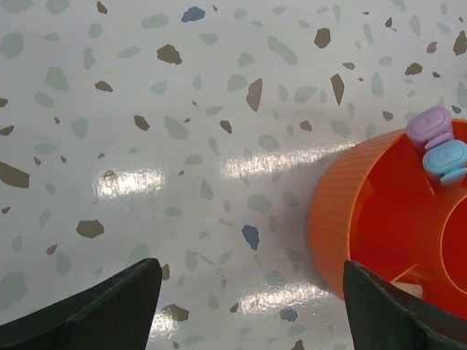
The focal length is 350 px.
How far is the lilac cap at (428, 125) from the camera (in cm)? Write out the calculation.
Actual size ≈ 1.9 cm
Edges: (423, 112), (437, 144)
Size in the image = √((437 - 423)² + (144 - 112)²) = 35 px
Distance from the camera = focal length · actual size / size in the image = 350 · 1.9 / 35 = 19.0 cm
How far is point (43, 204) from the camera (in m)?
0.255
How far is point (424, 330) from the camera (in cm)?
7.6
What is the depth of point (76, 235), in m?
0.260
